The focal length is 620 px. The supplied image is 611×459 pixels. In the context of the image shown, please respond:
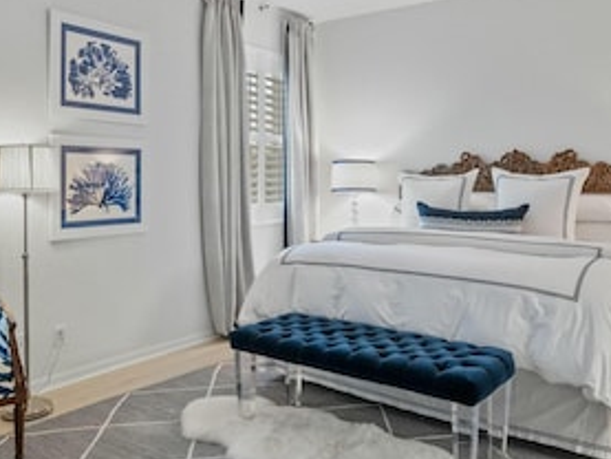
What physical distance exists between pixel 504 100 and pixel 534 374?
2.75 meters

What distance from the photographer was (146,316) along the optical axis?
4298 millimetres

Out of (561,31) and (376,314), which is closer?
(376,314)

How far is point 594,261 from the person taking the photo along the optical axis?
10.0ft

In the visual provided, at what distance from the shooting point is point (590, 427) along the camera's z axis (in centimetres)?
284

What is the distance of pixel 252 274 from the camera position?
5.07 metres

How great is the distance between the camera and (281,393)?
3557 millimetres

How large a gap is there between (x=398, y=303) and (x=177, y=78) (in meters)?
2.37

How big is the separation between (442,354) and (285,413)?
3.09ft

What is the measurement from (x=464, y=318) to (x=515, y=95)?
267cm

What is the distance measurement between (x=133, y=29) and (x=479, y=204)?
9.41 feet

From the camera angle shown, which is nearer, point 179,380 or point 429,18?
point 179,380

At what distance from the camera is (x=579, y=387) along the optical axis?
9.11ft

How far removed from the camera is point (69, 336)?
377 cm

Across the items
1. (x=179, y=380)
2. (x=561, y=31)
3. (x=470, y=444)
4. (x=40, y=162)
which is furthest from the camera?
(x=561, y=31)

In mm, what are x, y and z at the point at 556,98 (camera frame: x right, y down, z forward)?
(1930, -1031, 4802)

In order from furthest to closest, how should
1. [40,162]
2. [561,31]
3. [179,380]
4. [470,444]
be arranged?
[561,31] > [179,380] > [40,162] > [470,444]

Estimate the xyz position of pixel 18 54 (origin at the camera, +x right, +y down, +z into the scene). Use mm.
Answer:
(-1645, -1007, 3365)

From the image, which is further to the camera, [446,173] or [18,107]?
[446,173]

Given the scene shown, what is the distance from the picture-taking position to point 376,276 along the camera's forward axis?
3294 mm

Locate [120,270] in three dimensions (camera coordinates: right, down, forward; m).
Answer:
(-1.24, 0.26, 4.08)

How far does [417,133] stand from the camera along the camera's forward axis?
548cm

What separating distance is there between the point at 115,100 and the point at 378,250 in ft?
6.45
